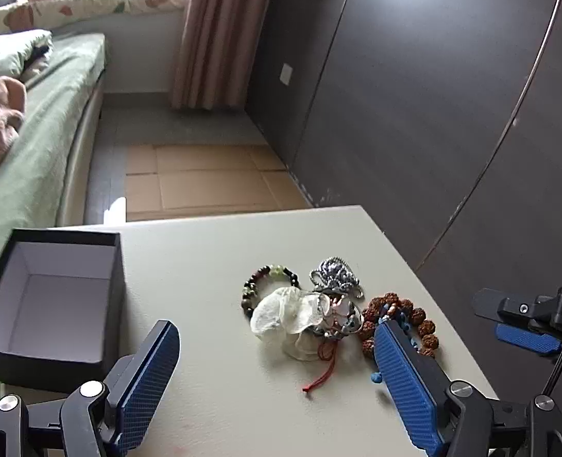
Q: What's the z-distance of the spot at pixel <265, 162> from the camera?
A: 139 cm
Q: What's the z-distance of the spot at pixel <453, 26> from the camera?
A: 57 cm
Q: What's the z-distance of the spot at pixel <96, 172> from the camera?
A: 105 cm
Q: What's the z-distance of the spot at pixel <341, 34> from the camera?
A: 95 cm
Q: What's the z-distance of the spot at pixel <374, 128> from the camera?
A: 88 cm
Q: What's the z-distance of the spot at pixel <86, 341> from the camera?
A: 20 cm
